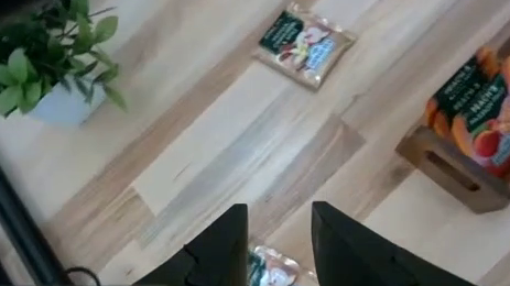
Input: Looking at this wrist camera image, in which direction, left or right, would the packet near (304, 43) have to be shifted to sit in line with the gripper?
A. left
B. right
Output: A.
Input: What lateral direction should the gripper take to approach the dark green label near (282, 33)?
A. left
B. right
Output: B.
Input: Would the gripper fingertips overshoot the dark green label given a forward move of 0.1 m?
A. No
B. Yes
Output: A.
